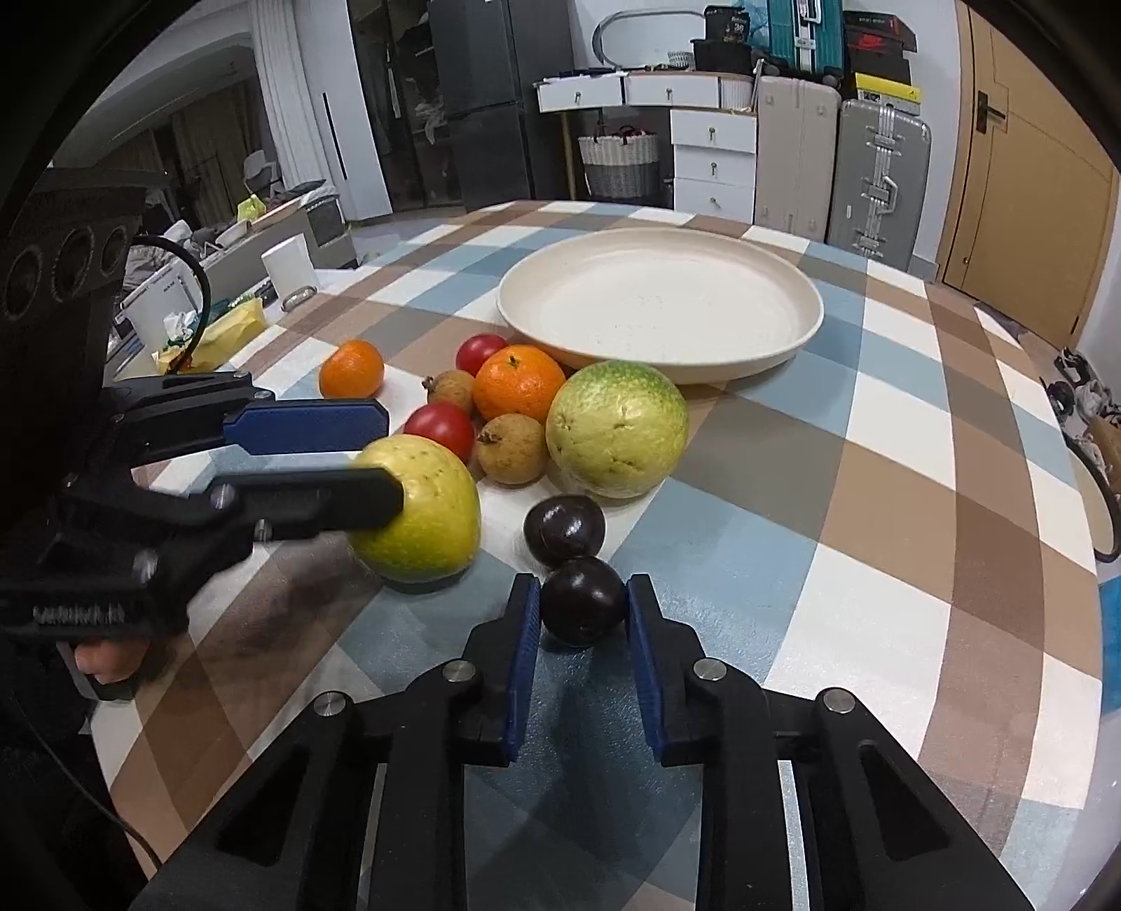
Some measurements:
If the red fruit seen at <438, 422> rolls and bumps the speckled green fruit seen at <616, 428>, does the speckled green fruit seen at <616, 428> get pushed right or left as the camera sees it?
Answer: Right
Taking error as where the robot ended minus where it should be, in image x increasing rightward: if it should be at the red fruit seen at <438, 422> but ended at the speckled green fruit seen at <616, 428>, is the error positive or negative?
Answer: Positive
